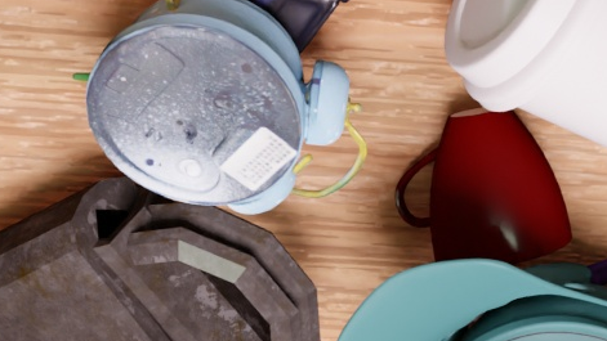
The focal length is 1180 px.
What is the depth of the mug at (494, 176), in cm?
73.5
